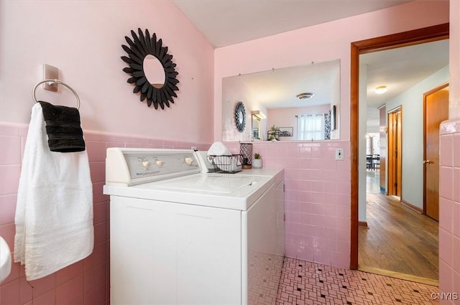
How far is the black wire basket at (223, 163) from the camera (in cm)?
158.3
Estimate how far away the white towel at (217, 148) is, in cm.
158.3
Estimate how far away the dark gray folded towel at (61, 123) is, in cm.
79.7
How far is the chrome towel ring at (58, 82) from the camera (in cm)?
84.7
